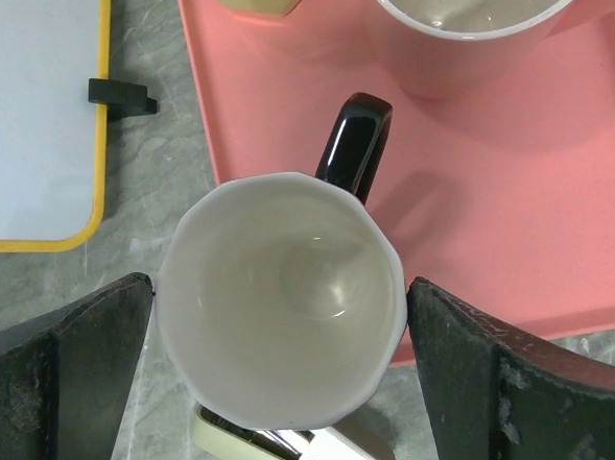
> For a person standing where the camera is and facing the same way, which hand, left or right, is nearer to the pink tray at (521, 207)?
right
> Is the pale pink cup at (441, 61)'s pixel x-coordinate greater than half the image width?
yes
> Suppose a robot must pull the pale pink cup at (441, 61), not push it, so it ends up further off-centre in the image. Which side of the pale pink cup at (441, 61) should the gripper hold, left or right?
right
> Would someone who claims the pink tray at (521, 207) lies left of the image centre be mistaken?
yes
